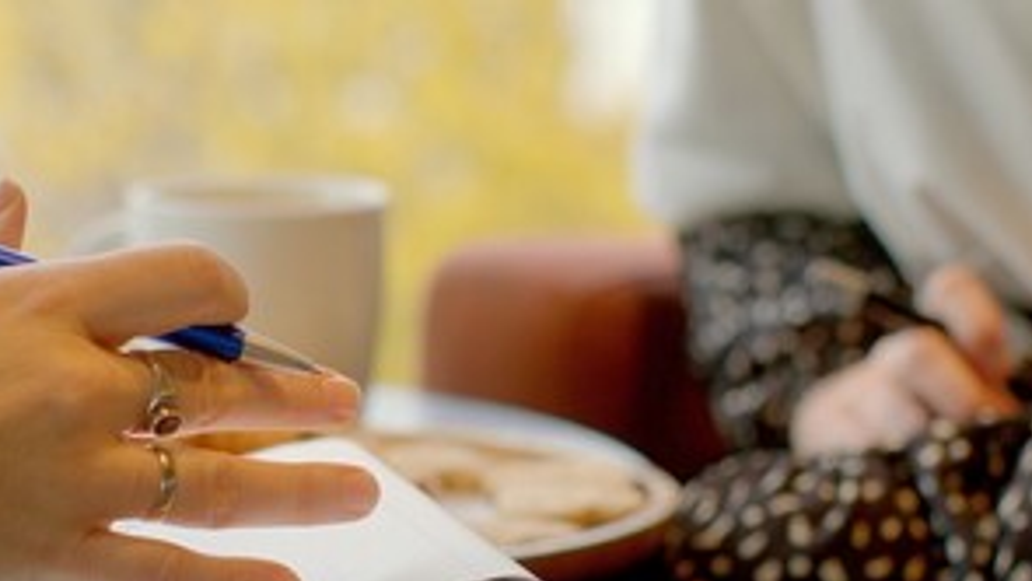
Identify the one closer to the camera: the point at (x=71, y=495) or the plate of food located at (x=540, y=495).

It looks like the point at (x=71, y=495) is nearer.

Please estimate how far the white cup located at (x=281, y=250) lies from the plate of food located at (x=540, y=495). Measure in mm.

Estimated: 133 millimetres.

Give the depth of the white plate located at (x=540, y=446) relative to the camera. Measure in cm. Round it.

116 centimetres or so.

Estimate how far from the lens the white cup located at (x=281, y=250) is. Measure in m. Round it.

It's about 1.13 metres away.

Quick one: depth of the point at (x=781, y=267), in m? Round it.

Roughly 1.42 metres.

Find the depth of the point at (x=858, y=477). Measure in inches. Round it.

Depth: 45 inches.

